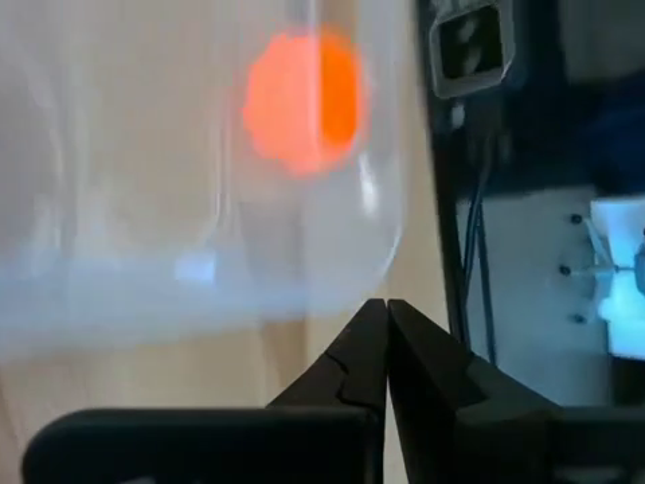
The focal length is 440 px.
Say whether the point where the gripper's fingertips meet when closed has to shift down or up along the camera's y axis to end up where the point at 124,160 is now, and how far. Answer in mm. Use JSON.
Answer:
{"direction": "up", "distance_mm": 46}

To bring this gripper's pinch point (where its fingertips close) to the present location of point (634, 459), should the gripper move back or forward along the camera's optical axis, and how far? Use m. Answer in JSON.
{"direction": "back", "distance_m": 0.073}

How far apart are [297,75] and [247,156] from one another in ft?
0.150

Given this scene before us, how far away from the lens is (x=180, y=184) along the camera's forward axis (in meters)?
0.156

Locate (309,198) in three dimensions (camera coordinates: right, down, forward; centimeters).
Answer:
(-0.5, -1.9, 19.4)

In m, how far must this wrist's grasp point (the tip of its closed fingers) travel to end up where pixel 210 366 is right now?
0.084

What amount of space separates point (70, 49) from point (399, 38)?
0.165 meters

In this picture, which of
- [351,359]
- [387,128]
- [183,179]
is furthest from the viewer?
[387,128]

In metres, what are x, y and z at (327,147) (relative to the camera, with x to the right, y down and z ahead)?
(0.003, -0.044, 0.201)

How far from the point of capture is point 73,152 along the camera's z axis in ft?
0.444

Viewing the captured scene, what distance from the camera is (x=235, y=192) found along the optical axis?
0.171m

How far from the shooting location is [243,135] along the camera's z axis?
0.569 ft

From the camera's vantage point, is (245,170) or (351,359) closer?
(351,359)

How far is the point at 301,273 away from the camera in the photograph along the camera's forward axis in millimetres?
191

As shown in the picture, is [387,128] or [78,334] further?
[387,128]

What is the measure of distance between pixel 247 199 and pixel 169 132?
3.7 cm

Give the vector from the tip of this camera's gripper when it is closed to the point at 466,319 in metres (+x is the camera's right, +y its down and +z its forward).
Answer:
(0.077, 0.031, 0.171)

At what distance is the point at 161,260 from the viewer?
152 millimetres

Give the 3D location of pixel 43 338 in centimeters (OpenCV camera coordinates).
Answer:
(-8.0, 2.8, 12.9)

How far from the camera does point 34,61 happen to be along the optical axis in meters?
0.129

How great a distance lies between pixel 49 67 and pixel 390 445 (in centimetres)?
21.8

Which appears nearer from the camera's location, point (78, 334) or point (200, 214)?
point (78, 334)

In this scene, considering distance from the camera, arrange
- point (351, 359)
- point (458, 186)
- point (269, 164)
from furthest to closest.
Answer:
1. point (458, 186)
2. point (269, 164)
3. point (351, 359)

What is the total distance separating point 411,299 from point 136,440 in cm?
21.5

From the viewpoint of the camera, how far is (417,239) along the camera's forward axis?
0.246 meters

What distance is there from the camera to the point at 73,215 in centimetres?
13.5

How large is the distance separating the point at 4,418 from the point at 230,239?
0.084 metres
